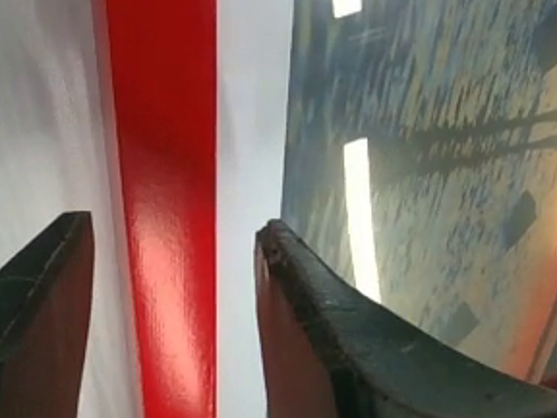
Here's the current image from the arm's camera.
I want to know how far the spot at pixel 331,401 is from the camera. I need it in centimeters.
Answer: 8.1 centimeters
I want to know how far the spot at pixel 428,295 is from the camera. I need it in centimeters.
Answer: 23.8 centimeters
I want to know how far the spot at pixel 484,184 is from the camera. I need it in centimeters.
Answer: 21.4 centimeters
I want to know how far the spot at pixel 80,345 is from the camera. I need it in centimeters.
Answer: 13.5 centimeters
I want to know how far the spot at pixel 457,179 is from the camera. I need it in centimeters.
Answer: 20.9 centimeters
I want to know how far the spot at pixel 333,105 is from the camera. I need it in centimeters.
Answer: 17.7 centimeters
